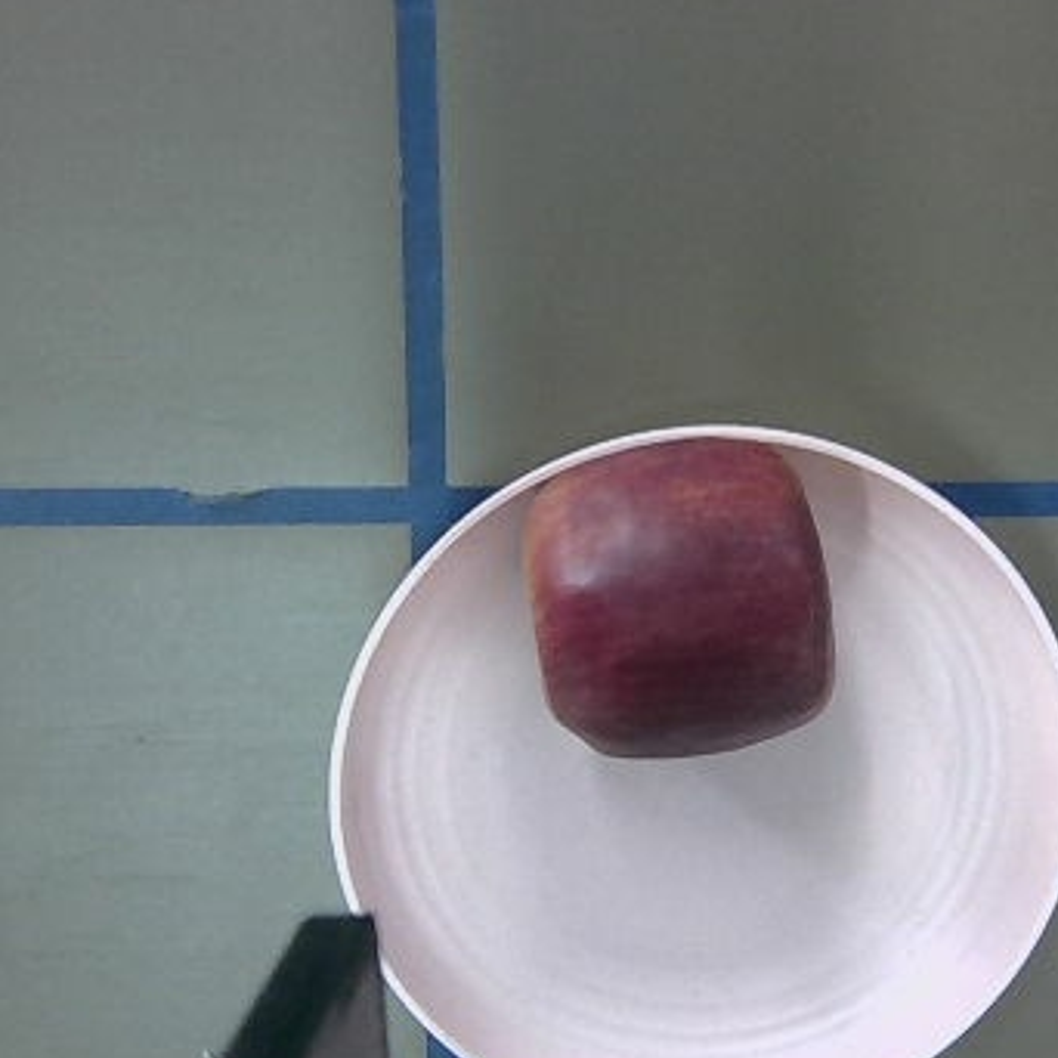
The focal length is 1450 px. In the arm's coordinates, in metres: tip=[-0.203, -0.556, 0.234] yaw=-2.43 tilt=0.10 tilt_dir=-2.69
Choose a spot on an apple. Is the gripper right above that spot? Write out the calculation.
Apple: at (672, 555)
Going straight down, the gripper lands at: (708, 608)
Gap right in the picture ≈ -0.007 m
Gap up in the picture ≈ 0.012 m
Picture right, in the arm's axes = (cos(yaw), sin(yaw)) = (cos(-2.43), sin(-2.43)) = (-0.757, -0.653)
Picture up, in the arm's axes = (-sin(yaw), cos(yaw)) = (0.653, -0.757)
Move = gap right · picture right + gap up · picture up = -0.007 · (-0.757, -0.653) + 0.012 · (0.653, -0.757) = (0.013, -0.005) m
Goal = tip + move = (-0.203, -0.556) + (0.013, -0.005) = (-0.190, -0.561) m
Distance to move = √(0.013² + (-0.005)²) = 0.014 m
Lined up (within 0.02 m)? 0.014 < 0.02, so yes
